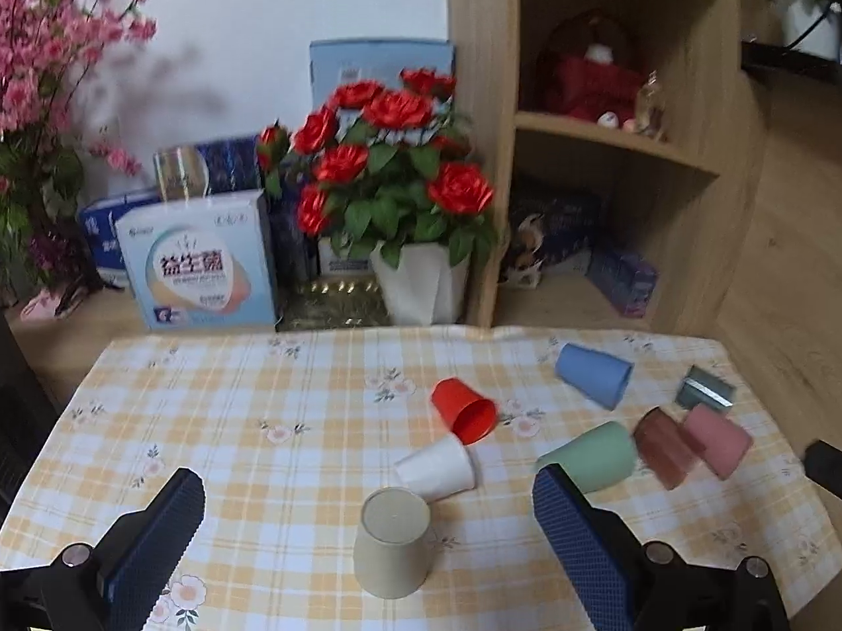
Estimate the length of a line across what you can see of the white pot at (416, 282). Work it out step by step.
Physical size ≈ 13.0 cm
Edge pixels: (380, 287), (466, 281)
Size in the image = √((466 - 380)² + (287 - 281)²) = 86 px
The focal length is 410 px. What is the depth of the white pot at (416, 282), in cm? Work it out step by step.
Distance from the camera = focal length × physical size / size in the image = 410 × 13.0 / 86 = 62.0 cm
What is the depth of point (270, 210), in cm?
71.5
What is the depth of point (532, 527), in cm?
36.1
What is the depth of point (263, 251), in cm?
62.8
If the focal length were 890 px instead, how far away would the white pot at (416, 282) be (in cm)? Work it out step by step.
Distance from the camera = focal length × physical size / size in the image = 890 × 13.0 / 86 = 134.5 cm
